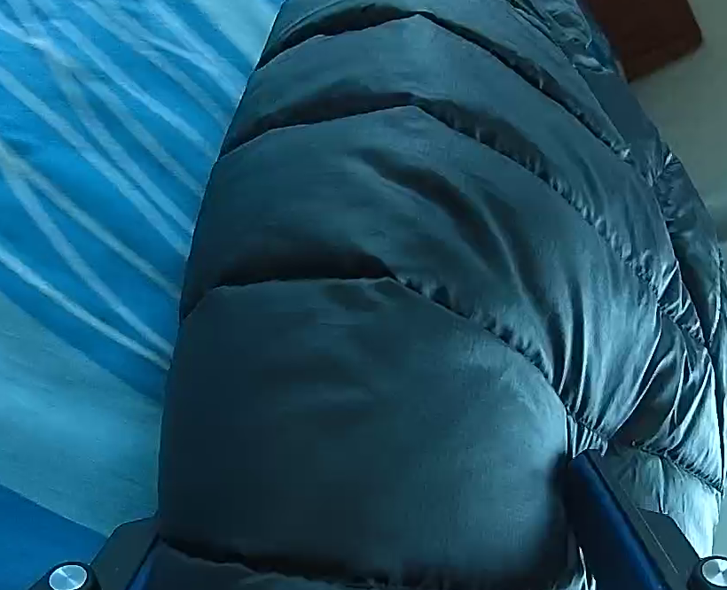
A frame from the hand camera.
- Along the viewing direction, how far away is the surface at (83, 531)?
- Somewhere near 0.115m.
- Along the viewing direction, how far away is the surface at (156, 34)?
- Somewhere near 0.175m.
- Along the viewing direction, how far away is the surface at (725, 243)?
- Somewhere near 0.891m.
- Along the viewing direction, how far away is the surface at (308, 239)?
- Somewhere near 0.102m.
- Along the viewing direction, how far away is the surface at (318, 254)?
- Somewhere near 0.100m.
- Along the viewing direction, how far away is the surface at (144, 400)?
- Somewhere near 0.142m.
